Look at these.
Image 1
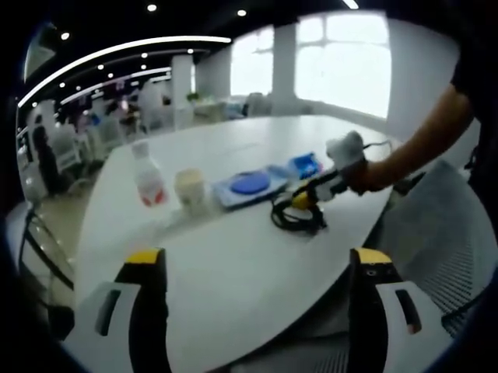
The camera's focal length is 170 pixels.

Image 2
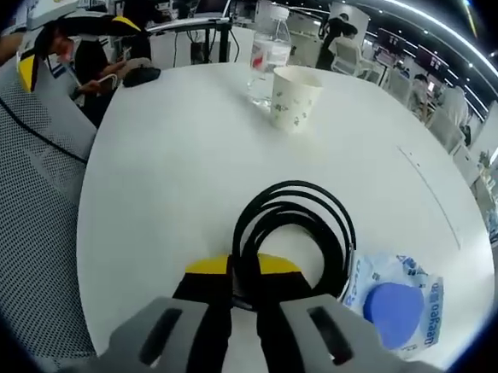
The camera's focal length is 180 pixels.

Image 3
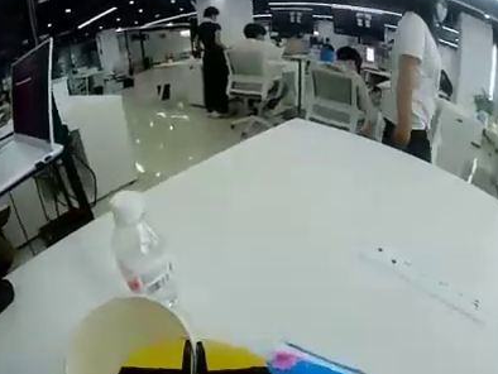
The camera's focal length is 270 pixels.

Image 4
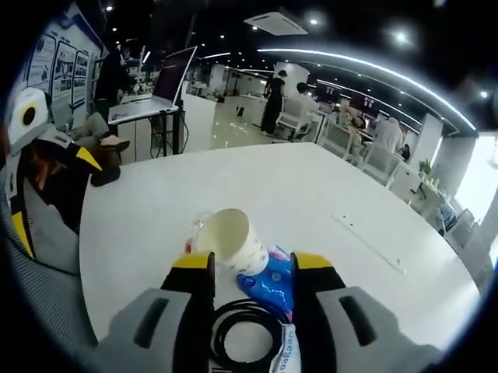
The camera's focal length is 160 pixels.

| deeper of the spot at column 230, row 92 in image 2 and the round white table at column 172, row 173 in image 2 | spot at column 230, row 92 in image 2 |
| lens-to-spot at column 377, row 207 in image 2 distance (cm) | 19 |
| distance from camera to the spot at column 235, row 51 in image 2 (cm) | 150 |
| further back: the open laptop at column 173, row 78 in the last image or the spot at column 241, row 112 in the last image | spot at column 241, row 112 in the last image |
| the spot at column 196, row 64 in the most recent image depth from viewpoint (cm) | 455 |
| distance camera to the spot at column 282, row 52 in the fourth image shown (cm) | 432 |
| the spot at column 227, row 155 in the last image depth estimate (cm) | 58 |
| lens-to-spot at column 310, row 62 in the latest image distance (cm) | 425 |
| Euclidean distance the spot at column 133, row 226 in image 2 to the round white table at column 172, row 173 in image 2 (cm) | 7 |
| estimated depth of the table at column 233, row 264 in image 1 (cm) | 24 |
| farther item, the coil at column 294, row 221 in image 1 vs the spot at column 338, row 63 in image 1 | spot at column 338, row 63 in image 1 |
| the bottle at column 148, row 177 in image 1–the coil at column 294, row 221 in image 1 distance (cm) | 29 |
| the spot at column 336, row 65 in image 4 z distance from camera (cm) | 362 |
